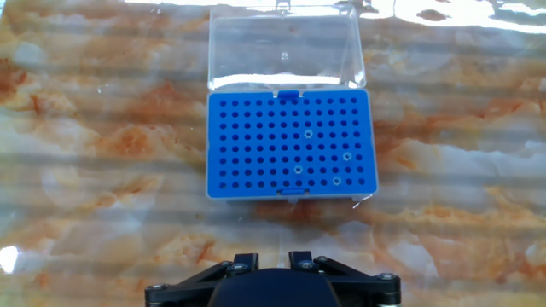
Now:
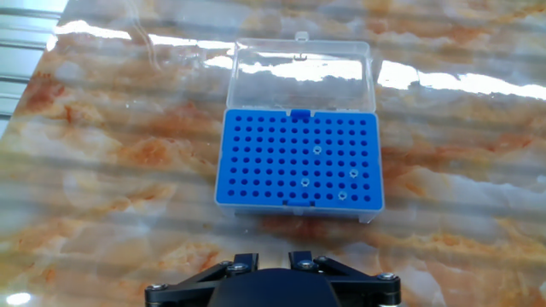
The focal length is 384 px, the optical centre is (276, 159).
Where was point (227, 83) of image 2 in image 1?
[206, 60]
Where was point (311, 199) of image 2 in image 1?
[305, 186]
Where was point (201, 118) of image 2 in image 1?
[181, 100]
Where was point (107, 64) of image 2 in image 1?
[70, 43]
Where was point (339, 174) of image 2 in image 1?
[333, 158]
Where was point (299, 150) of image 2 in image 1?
[290, 135]
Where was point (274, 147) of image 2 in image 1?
[263, 133]
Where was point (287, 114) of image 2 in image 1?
[275, 96]
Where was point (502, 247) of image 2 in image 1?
[491, 216]
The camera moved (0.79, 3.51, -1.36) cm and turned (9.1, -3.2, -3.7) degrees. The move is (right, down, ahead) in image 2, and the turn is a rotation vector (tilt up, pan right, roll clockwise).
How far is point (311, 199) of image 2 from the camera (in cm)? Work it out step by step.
Same point in image 1: (305, 186)
Lens distortion: small
Corrected for the turn = (305, 186) rotated by (-9.1, 3.2, 3.7) degrees = (324, 251)
Disparity in y = 251 - 199 = 52 px
Pixels from centre = 251 - 159 = 92 px
Depth = (focal length * move down - pixels from centre * move ahead) / disparity = (384 * 3.51 - 92 * (-1.36)) / 52 = (1347.84 - (-125.12)) / 52 = 1472.96 / 52 = 28.3 cm
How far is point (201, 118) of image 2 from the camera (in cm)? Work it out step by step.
Same point in image 1: (181, 100)
Lens distortion: small
Corrected for the turn = (181, 100) rotated by (-9.1, 3.2, 3.7) degrees = (206, 157)
Disparity in y = 157 - 118 = 39 px
Pixels from centre = 157 - 159 = -2 px
Depth = (focal length * move down - pixels from centre * move ahead) / disparity = (384 * 3.51 - (-2) * (-1.36)) / 39 = (1347.84 - 2.72) / 39 = 1345.12 / 39 = 34.5 cm
